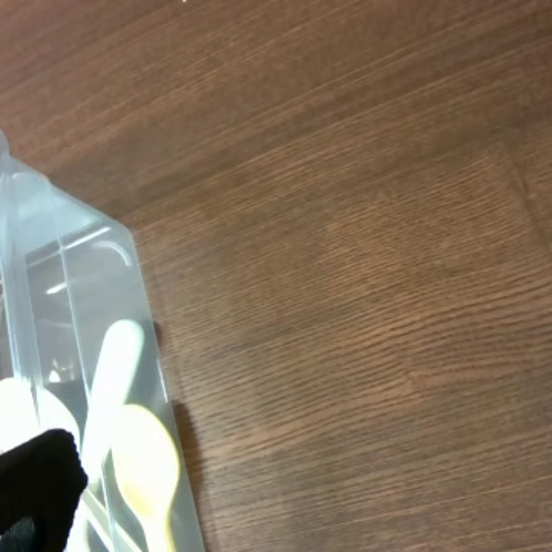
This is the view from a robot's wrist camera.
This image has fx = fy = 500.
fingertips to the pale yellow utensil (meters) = 0.171
